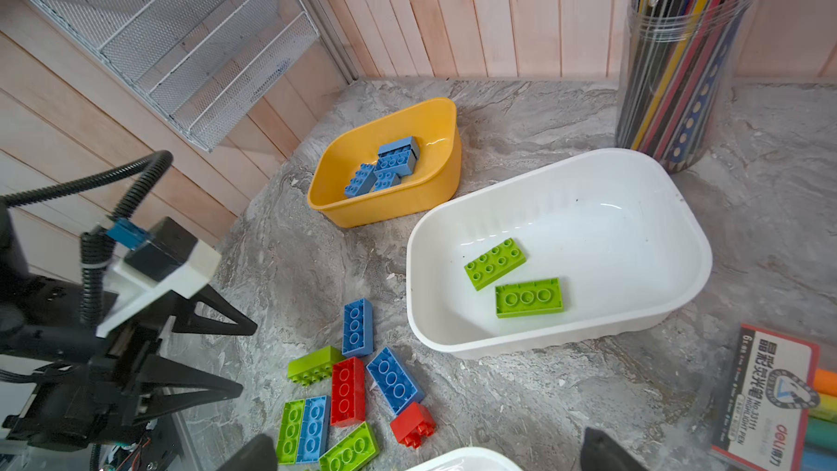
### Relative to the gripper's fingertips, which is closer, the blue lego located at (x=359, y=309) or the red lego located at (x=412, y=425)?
red lego

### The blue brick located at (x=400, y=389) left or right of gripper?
left

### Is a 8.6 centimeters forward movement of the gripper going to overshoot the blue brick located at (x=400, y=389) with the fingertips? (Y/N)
N

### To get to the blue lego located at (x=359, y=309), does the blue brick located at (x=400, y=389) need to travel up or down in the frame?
up

